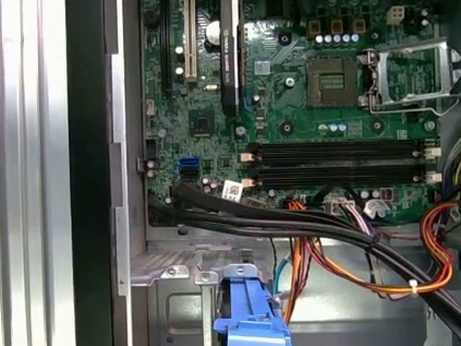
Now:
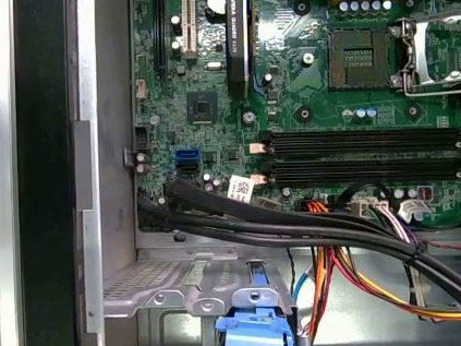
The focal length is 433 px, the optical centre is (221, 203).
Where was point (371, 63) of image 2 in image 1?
[342, 86]
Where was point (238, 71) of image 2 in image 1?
[230, 97]
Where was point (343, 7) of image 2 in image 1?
[319, 39]
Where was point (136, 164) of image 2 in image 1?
[147, 170]
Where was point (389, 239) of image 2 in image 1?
[352, 231]
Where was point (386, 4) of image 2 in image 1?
[354, 37]
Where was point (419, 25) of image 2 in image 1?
[381, 54]
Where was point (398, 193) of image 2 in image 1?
[364, 194]
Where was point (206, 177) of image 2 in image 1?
[205, 181]
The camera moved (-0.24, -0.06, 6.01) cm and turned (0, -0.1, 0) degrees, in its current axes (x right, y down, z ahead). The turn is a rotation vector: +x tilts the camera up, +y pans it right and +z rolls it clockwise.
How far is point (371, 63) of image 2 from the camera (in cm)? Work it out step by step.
Match in image 1: (342, 86)
Lens distortion: small
With the camera's turn undone = (342, 86) rotated by (0, 0.1, 0) degrees = (343, 86)
Disparity in x = 343 - 371 = -28 px
Pixels from centre = 343 - 221 = 122 px
Depth = (focal length * move right - pixels from centre * move ahead) / disparity = (433 * (-0.24) - 122 * 6.01) / (-28) = (-103.92 - 733.22) / (-28) = -837.14 / (-28) = 29.9 cm
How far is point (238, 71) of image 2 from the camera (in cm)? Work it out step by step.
Match in image 1: (230, 97)
Lens distortion: small
With the camera's turn undone = (230, 97) rotated by (0, 0.1, 0) degrees = (231, 97)
Disparity in y = 97 - 71 = 26 px
Pixels from centre = 97 - 203 = -106 px
Depth = (focal length * move down - pixels from centre * move ahead) / disparity = (433 * (-0.06) - (-106) * 6.01) / 26 = (-25.98 - (-637.06)) / 26 = 611.08 / 26 = 23.5 cm
